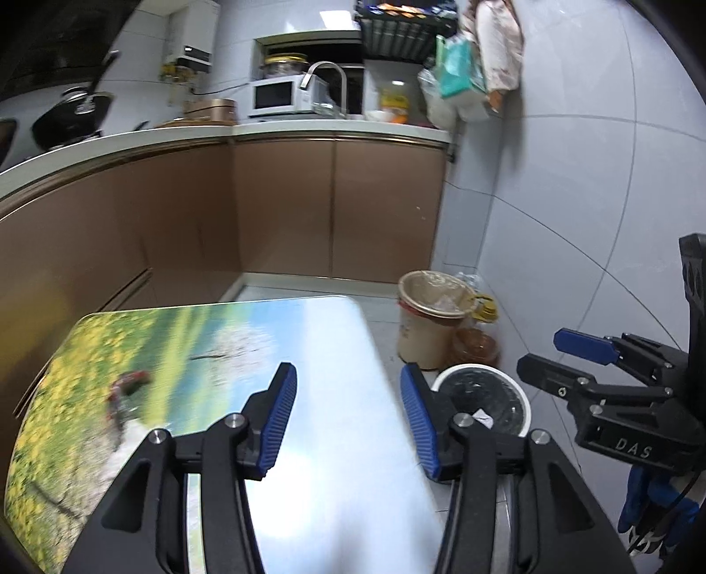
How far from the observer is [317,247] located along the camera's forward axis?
3.978ft

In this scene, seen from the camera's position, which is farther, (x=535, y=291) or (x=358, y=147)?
(x=358, y=147)

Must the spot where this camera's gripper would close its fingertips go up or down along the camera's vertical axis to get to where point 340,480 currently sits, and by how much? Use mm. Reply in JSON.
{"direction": "down", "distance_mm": 136}

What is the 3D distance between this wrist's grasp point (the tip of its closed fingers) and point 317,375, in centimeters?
20.7

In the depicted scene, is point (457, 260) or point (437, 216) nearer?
point (457, 260)

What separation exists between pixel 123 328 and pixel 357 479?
44.6cm

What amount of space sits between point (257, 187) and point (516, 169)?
39.90 inches

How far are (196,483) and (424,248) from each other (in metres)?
1.168

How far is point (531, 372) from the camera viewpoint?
0.134 metres

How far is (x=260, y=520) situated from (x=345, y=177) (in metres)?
1.103

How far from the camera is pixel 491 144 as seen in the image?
74.2 centimetres

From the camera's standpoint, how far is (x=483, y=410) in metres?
0.617

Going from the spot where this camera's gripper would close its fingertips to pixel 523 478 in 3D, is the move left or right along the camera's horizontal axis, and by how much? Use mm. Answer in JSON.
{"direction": "right", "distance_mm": 51}

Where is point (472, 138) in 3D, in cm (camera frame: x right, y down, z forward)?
(42.2, -54.4, 74.5)

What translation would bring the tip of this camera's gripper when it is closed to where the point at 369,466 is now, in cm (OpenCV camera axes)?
(2.0, 12.9, 9.5)

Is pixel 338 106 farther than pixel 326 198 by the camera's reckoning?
Yes

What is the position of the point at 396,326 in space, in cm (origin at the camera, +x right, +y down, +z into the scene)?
(20.0, 12.2, 115.4)

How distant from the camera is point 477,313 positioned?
0.702m

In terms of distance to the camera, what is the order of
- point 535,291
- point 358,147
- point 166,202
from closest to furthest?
point 535,291
point 166,202
point 358,147

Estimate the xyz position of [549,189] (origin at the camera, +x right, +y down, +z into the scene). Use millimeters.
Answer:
(508, -274, 510)

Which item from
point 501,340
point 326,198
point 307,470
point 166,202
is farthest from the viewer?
point 326,198

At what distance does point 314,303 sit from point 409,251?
834mm

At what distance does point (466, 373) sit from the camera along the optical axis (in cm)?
60.8

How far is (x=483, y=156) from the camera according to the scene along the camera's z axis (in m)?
0.772

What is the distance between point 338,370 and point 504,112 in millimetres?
982

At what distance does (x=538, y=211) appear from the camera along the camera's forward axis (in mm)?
569

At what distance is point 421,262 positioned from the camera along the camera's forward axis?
3.971ft
